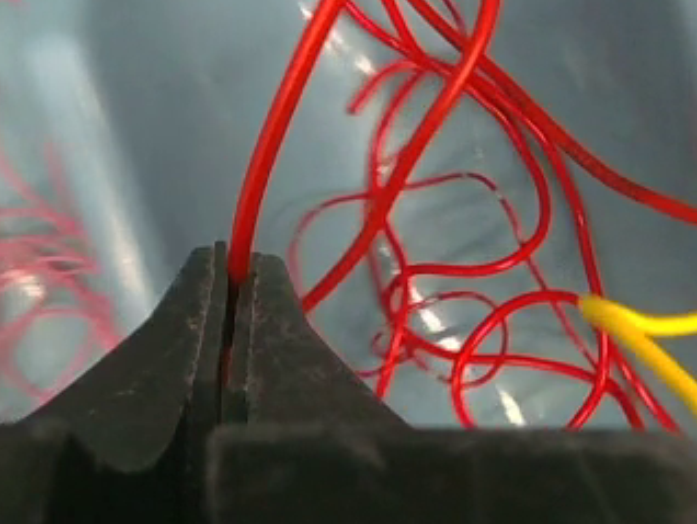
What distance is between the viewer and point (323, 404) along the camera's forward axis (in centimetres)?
8.4

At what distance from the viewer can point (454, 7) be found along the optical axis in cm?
21.8

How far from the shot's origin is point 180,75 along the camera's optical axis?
0.193 m

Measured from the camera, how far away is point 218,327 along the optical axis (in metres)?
0.107

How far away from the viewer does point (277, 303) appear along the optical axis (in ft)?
0.379

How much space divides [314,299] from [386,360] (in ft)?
0.085

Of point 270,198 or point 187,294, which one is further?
point 270,198

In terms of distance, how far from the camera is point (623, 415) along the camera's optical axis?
0.234m

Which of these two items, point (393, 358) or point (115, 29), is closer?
point (115, 29)

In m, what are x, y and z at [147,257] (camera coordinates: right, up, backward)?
(-0.041, 0.001, -0.172)

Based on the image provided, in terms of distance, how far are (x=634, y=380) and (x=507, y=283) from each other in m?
0.039

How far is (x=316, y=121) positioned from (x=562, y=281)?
2.99 inches

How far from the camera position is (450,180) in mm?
230

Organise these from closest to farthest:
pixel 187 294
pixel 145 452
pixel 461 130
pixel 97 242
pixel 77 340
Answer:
1. pixel 145 452
2. pixel 187 294
3. pixel 97 242
4. pixel 461 130
5. pixel 77 340

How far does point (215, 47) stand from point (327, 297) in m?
0.073

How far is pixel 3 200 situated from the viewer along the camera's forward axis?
0.802 ft

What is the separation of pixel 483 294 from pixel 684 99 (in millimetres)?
84

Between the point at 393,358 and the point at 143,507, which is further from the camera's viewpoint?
the point at 393,358

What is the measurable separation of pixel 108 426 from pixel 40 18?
0.117 metres

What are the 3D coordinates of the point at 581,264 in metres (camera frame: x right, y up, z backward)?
(0.059, 0.000, -0.224)

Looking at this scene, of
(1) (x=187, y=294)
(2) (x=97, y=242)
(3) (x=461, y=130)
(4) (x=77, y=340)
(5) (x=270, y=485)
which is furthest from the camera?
(4) (x=77, y=340)

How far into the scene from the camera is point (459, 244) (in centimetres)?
23.1

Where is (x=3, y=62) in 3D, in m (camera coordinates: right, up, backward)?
(-0.099, 0.057, -0.234)
